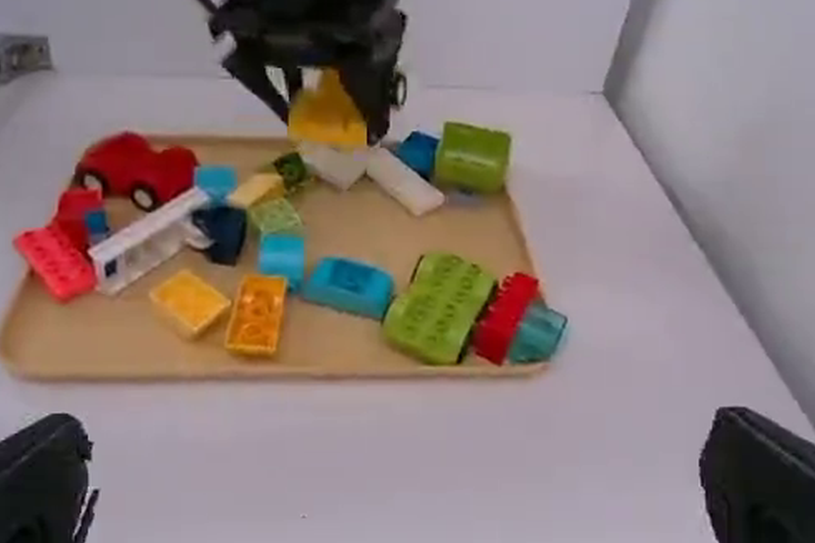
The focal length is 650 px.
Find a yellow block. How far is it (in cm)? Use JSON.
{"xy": [185, 299], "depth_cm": 44.3}
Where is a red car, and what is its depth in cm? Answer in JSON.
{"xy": [122, 163], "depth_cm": 53.8}
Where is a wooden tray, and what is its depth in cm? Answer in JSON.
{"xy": [97, 337], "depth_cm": 43.7}
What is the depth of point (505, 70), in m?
0.758
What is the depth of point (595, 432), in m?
0.427
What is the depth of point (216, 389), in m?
0.420
